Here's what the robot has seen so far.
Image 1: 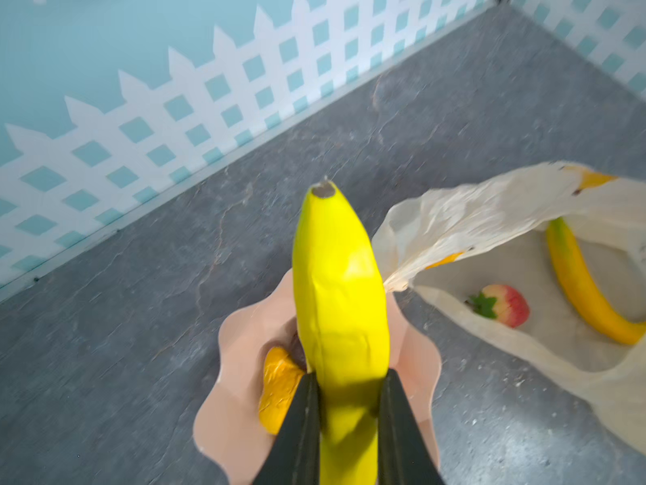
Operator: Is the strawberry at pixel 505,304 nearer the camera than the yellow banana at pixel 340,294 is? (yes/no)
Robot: No.
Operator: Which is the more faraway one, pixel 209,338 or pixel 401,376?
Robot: Pixel 209,338.
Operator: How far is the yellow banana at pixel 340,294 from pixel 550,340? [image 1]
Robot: 0.403 m.
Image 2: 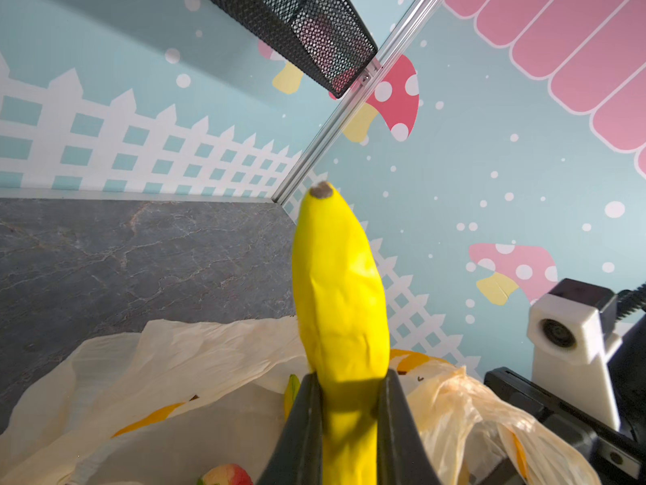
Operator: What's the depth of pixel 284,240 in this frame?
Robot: 0.705 m.
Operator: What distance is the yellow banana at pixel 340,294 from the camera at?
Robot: 0.076 m.
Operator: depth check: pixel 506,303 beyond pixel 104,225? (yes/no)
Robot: Yes.
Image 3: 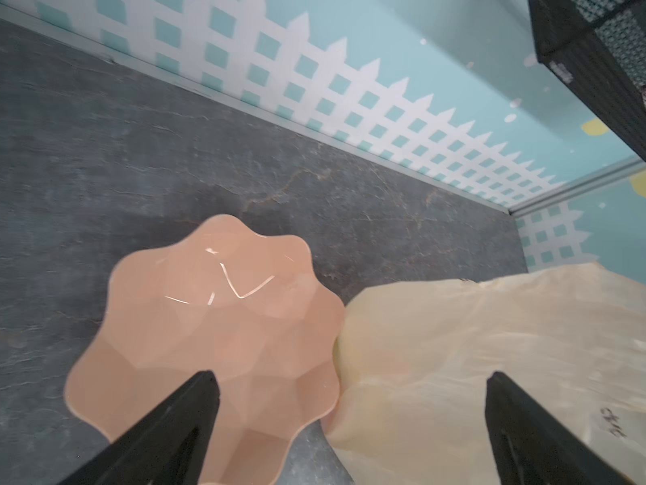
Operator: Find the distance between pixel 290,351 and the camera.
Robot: 0.366 m.
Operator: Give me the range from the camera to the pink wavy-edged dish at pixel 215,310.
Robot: 0.344 m.
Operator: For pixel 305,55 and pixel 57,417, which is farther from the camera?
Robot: Pixel 305,55.
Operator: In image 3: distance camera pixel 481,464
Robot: 0.180 m.
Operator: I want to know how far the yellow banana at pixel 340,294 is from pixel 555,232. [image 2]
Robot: 0.674 m.
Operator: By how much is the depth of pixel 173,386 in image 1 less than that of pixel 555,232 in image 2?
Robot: 0.170 m.
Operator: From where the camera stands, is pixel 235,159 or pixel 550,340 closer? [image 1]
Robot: Pixel 550,340.
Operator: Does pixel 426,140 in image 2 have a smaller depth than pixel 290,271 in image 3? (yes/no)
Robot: No.
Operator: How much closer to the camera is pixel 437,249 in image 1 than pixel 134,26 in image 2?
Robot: 0.127 m.
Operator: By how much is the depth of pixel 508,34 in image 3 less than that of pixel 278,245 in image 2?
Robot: 0.314 m.
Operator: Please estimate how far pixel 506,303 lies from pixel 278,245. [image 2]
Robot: 0.552 m.
